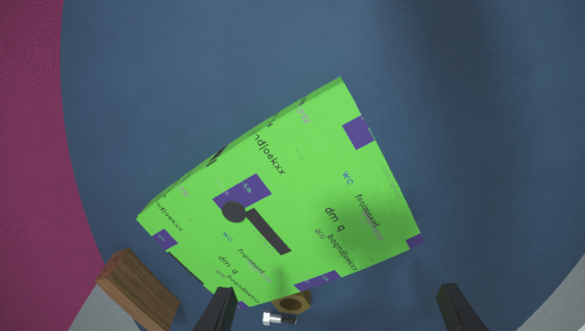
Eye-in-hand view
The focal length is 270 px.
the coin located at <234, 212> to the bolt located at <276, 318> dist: 18 centimetres
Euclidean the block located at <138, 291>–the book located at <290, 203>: 24 centimetres
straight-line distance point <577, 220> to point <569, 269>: 14 centimetres
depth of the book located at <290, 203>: 19 centimetres
